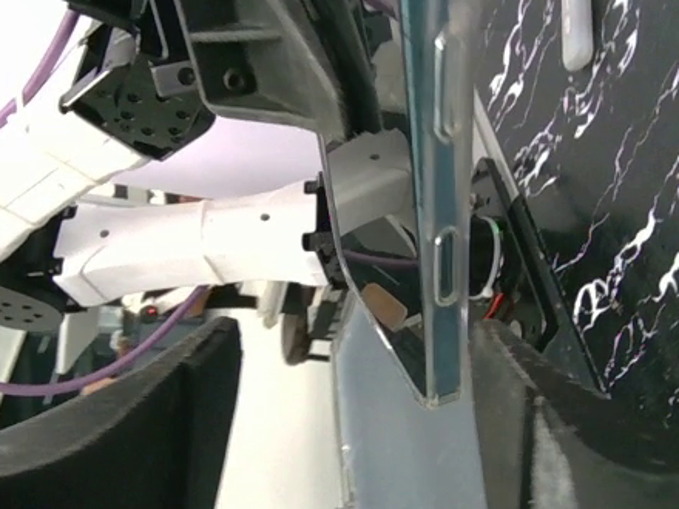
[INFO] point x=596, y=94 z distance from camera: 41 centimetres.
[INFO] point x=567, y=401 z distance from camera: 9 centimetres.
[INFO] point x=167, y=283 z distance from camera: 49 centimetres.
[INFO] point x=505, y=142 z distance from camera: 54 centimetres.
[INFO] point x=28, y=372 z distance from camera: 293 centimetres.
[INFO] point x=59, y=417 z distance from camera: 9 centimetres.
